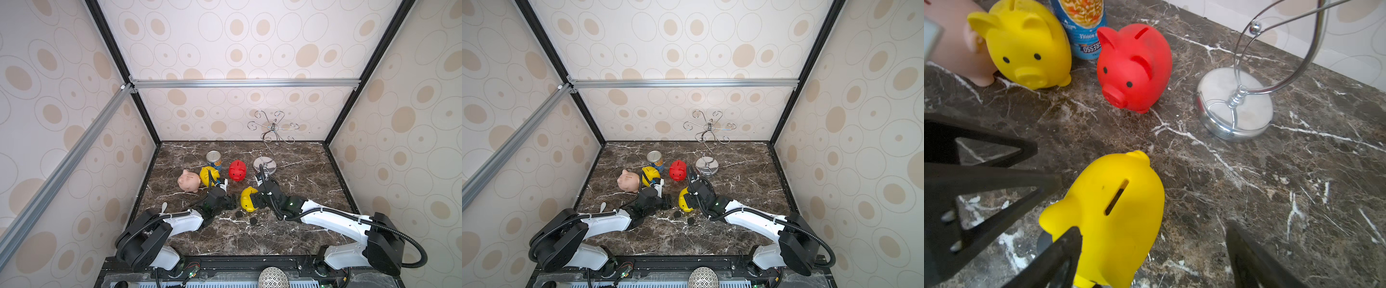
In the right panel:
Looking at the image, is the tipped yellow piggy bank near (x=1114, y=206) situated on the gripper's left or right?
To grasp the tipped yellow piggy bank near (x=1114, y=206), the jaws have to slide left.

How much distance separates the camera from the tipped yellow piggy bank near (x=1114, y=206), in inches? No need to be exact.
In camera coordinates, the tipped yellow piggy bank near (x=1114, y=206) has a depth of 5 inches.

